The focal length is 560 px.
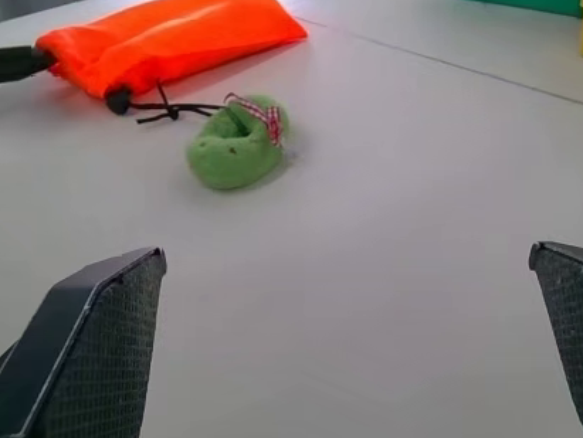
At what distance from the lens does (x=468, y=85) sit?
359mm

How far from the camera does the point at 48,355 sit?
6.3 cm

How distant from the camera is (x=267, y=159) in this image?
11.36 inches

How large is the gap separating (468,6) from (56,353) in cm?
51.6

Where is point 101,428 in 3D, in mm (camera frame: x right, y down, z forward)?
(-24, 26, 69)

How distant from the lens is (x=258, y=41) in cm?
44.1

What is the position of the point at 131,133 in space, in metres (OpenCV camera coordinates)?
(-0.100, -0.053, 0.354)

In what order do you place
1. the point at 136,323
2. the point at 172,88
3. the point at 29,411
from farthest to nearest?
the point at 172,88 → the point at 136,323 → the point at 29,411

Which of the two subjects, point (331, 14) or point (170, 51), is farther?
point (331, 14)

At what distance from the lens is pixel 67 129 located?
1.213 feet

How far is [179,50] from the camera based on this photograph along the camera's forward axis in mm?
400

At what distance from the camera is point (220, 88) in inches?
15.85

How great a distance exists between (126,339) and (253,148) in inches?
8.34

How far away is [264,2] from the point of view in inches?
18.16

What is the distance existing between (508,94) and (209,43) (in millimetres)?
213

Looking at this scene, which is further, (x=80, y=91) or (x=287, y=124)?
(x=80, y=91)

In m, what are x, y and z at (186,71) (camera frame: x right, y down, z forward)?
(-0.076, -0.108, 0.412)

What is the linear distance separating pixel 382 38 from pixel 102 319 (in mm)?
423

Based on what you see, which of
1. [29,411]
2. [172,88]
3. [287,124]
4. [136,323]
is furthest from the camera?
[172,88]

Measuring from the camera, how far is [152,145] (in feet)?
1.103

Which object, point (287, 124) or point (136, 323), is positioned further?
point (287, 124)

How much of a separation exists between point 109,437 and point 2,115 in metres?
0.391

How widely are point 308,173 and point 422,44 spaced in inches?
7.94
